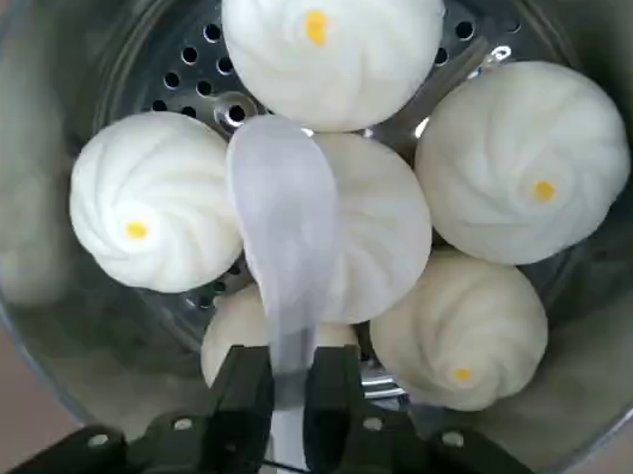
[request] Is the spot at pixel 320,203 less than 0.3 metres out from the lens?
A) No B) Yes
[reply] B
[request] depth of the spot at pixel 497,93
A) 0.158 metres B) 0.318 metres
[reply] A
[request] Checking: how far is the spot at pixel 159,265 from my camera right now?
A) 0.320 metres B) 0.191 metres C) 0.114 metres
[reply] B
